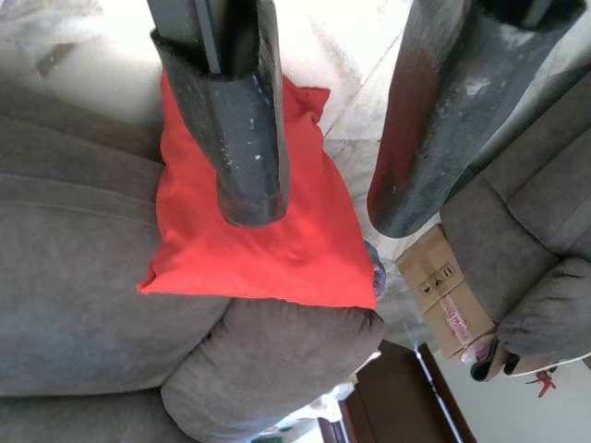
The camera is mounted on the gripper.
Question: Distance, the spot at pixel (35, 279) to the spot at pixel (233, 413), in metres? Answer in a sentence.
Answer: The straight-line distance between the spot at pixel (35, 279) and the spot at pixel (233, 413) is 0.476 m.

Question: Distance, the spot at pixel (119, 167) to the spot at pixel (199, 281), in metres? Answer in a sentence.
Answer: The straight-line distance between the spot at pixel (119, 167) and the spot at pixel (199, 281) is 0.269 m.

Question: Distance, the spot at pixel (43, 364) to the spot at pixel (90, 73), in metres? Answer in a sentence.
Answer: The straight-line distance between the spot at pixel (43, 364) and the spot at pixel (90, 73) is 0.562 m.

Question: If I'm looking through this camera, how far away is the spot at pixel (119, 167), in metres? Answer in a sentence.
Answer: From where the picture was taken, the spot at pixel (119, 167) is about 0.577 m away.

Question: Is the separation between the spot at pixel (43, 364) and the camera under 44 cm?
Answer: No.

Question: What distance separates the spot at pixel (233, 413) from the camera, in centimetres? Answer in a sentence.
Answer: The camera sees the spot at pixel (233, 413) at a depth of 76.2 cm.

